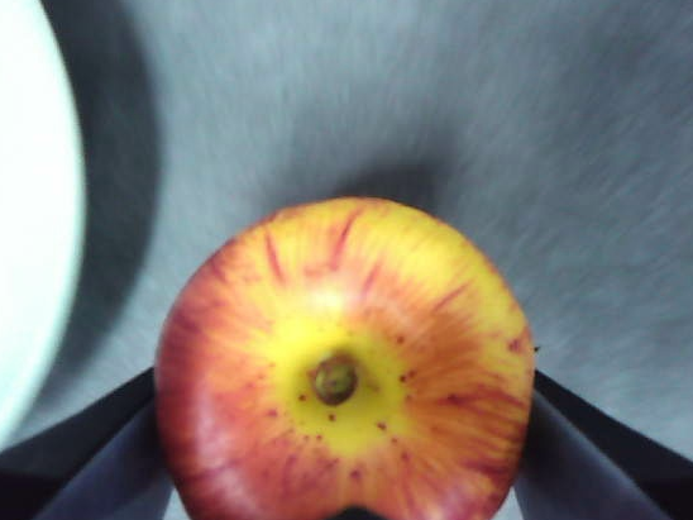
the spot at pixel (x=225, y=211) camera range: 16 cm
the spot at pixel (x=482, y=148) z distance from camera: 16 cm
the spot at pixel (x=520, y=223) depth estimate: 16 cm
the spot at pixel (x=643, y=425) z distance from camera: 16 cm
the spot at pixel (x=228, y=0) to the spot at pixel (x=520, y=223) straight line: 10 cm
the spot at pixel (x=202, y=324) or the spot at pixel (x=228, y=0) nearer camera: the spot at pixel (x=202, y=324)
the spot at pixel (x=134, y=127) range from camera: 16 cm
